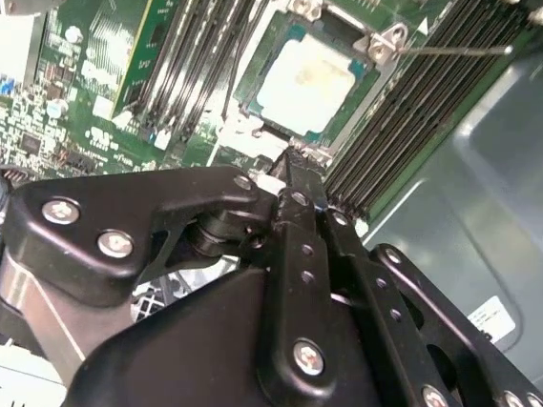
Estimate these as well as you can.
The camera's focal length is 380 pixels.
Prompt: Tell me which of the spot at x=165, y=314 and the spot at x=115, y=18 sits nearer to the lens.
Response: spot at x=165, y=314

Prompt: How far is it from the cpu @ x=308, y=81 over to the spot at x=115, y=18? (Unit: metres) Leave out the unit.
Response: 0.105

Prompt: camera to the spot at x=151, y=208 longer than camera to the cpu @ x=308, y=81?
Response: no

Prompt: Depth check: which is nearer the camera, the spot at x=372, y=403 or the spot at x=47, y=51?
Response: spot at x=372, y=403

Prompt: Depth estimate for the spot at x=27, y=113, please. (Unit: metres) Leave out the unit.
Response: 0.221

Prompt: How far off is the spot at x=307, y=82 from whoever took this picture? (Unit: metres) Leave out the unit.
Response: 0.200

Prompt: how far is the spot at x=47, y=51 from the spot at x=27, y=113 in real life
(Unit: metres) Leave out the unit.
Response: 0.043

